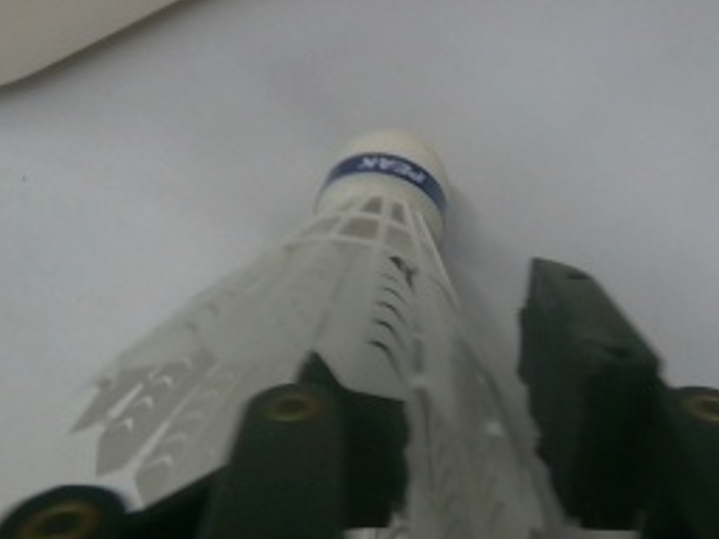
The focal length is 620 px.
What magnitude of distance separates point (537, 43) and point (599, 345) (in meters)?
0.117

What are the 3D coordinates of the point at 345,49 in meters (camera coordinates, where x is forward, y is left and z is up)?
(0.165, 0.003, 0.059)

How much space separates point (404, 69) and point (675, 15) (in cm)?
7.9

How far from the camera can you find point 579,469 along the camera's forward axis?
7.1 cm

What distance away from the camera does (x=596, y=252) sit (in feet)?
0.446

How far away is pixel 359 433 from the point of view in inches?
2.73

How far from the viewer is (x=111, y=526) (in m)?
0.057

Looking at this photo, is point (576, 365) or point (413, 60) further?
point (413, 60)

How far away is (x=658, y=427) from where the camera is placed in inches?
2.65

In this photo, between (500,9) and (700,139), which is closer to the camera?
(700,139)

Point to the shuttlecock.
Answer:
[379, 244]

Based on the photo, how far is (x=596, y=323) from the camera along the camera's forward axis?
0.253 ft

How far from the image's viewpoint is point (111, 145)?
154 mm

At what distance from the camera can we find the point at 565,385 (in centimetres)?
7.5

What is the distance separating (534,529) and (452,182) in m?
0.079

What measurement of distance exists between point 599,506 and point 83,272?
11.6 cm

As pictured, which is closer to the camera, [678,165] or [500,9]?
[678,165]

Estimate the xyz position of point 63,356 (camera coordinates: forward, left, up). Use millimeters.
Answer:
(132, 61, -18)
